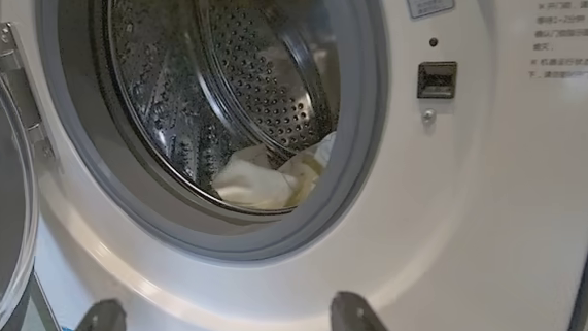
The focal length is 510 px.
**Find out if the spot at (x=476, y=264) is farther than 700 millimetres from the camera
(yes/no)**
no

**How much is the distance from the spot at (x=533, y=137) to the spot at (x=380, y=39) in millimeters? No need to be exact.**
103

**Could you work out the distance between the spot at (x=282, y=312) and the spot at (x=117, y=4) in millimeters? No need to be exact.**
346

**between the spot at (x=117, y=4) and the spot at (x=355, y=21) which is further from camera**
spot at (x=117, y=4)

